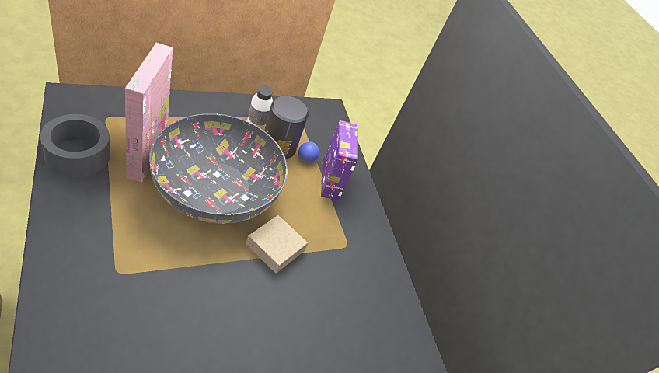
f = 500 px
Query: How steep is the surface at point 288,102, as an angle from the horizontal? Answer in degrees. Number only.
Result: 0
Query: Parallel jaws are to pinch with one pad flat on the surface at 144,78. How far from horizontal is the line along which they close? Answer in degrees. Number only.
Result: 90
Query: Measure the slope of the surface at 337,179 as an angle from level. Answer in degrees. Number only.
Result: 90
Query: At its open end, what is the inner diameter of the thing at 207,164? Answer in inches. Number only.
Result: 9
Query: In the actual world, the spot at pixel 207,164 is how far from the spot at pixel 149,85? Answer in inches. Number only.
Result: 9
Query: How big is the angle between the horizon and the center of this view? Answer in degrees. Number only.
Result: 46
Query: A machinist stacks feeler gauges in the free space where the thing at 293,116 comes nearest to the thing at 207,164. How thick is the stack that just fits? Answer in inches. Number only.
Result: 1
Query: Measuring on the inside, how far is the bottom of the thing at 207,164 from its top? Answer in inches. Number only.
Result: 3
